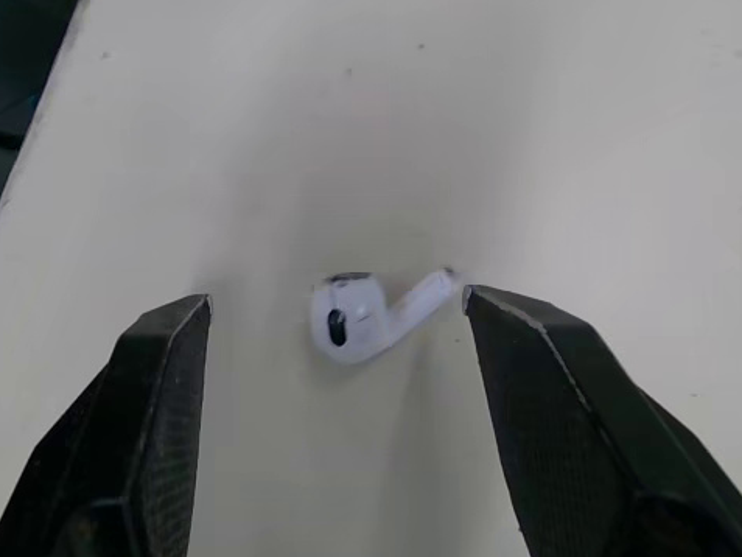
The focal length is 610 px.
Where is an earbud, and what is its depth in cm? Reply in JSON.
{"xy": [369, 315], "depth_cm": 12.6}
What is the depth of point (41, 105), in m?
0.131
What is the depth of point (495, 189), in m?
0.131
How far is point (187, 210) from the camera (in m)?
0.131
